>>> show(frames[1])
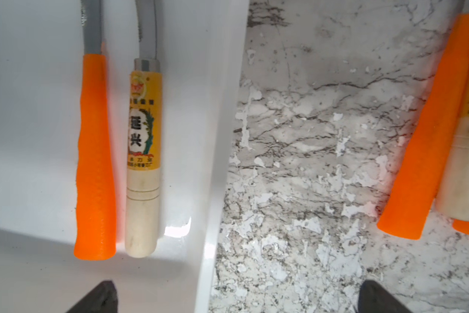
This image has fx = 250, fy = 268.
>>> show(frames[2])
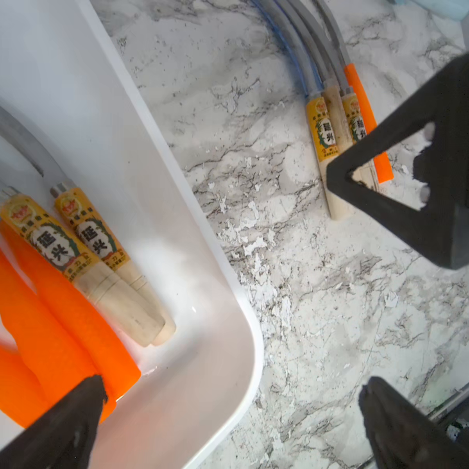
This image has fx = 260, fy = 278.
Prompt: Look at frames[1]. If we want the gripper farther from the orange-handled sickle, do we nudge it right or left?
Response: left

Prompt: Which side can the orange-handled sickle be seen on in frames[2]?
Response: left

